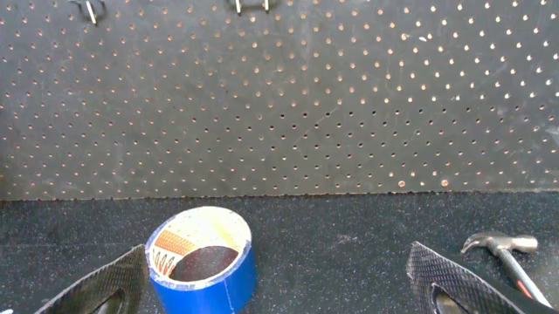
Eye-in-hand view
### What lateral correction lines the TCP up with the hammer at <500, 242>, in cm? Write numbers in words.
right twenty centimetres

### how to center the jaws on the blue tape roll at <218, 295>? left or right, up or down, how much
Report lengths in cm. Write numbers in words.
left five centimetres and down twelve centimetres

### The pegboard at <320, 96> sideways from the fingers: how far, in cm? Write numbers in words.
right four centimetres

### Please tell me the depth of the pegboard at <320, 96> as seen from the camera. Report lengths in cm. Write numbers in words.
thirty-two centimetres

